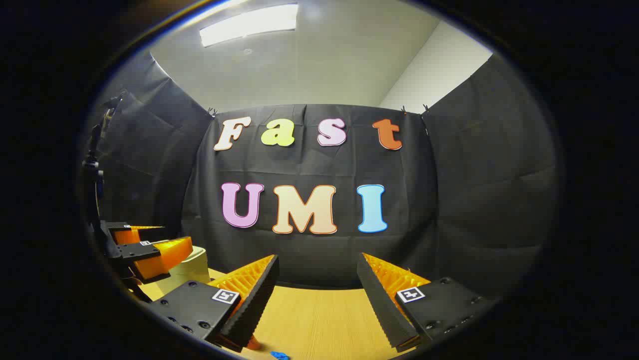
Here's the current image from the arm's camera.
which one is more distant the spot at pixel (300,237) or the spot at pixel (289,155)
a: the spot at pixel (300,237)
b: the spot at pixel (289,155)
b: the spot at pixel (289,155)
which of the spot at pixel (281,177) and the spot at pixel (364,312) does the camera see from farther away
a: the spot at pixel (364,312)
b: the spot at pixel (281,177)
b: the spot at pixel (281,177)
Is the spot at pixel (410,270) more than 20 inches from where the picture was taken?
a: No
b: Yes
b: Yes
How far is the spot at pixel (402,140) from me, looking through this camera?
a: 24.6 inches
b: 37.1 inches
b: 37.1 inches
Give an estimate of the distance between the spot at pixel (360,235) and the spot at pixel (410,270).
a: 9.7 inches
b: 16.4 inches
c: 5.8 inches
b: 16.4 inches
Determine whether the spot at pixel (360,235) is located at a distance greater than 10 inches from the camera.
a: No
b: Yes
b: Yes
